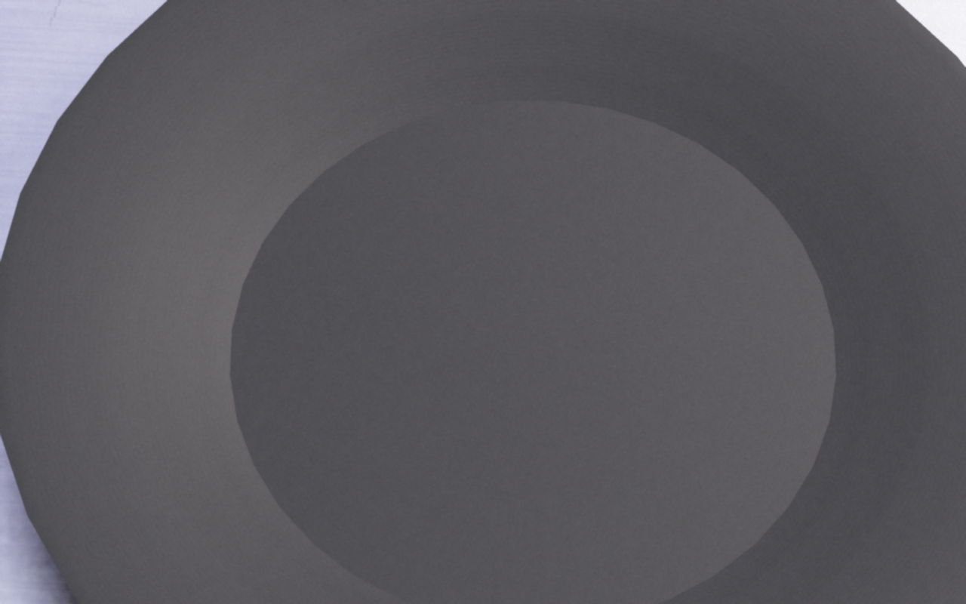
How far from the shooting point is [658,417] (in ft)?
2.208

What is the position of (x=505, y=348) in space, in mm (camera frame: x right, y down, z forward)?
(4, 9, 681)

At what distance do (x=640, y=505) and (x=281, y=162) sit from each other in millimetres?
100

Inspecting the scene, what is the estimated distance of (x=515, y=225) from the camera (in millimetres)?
695

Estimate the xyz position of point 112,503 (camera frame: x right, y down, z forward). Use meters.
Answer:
(-0.067, 0.036, 0.652)

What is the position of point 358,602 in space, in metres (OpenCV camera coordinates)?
(-0.022, 0.054, 0.651)

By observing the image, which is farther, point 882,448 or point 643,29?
point 643,29

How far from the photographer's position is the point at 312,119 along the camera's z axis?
2.306 feet

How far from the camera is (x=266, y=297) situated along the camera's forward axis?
0.686 metres

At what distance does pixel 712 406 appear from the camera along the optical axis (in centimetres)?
67.4

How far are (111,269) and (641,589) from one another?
11.7cm

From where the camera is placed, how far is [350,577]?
65.6cm

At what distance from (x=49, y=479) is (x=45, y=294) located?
4.0cm

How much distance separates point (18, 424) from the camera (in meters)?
0.656

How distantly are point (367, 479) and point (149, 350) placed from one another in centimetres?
4.8

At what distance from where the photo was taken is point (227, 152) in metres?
0.696

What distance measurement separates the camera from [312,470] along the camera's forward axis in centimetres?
66.7

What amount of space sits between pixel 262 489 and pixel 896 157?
5.43 inches

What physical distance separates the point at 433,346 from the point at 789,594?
3.33 inches
